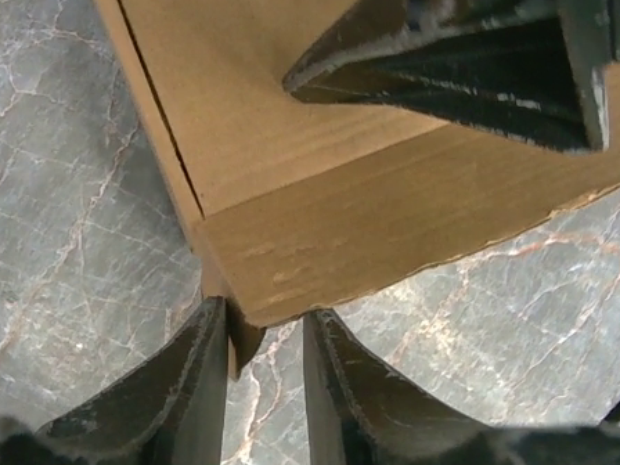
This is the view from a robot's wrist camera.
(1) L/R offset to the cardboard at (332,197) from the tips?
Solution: right 0.7 in
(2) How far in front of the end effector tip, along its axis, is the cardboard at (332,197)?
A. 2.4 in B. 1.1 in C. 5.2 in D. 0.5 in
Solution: B
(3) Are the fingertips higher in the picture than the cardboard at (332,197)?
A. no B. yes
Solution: A
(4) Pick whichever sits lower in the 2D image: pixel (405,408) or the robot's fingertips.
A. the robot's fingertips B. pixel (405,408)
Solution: B
